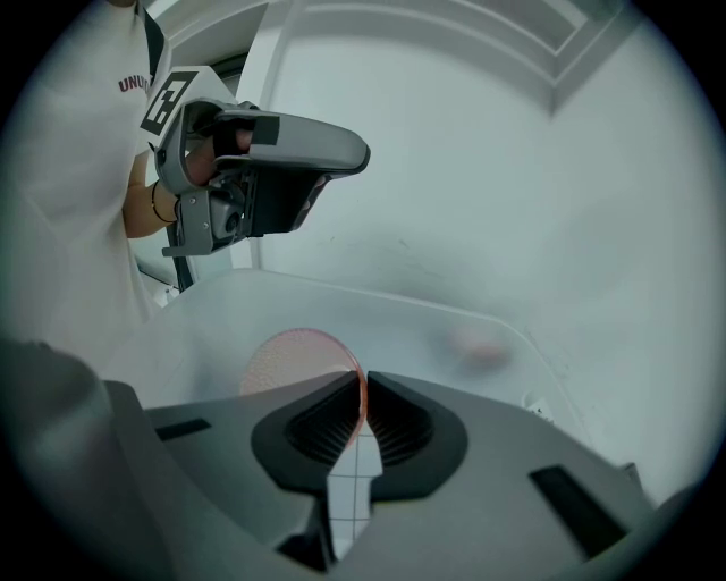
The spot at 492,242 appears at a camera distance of 50.3 centimetres.
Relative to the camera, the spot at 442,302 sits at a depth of 64.4 centimetres.
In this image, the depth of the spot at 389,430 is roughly 8.0 centimetres.
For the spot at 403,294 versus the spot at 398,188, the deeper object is the spot at 403,294.
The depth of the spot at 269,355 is 12.3 centimetres.
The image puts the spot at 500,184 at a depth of 40.8 centimetres.
